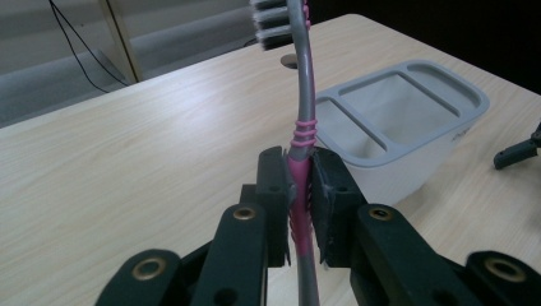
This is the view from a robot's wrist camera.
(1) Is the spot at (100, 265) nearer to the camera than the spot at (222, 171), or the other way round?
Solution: the spot at (100, 265)
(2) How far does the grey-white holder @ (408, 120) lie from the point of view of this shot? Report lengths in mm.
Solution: approx. 286 mm
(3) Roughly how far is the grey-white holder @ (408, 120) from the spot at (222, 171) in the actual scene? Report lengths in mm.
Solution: approx. 203 mm
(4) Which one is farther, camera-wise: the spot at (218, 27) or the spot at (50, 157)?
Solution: the spot at (218, 27)
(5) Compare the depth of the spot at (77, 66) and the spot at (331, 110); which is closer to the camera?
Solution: the spot at (331, 110)
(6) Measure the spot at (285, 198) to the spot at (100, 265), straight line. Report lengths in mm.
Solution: approx. 226 mm
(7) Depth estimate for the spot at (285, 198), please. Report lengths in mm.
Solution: approx. 78 mm
